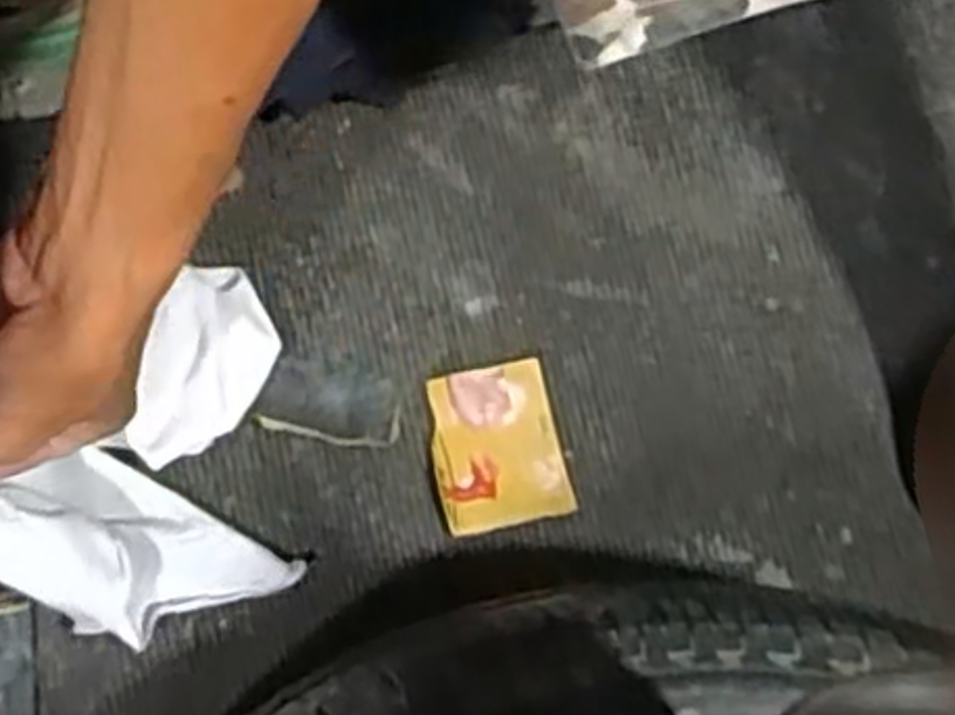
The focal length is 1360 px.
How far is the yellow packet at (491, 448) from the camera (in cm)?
59.6
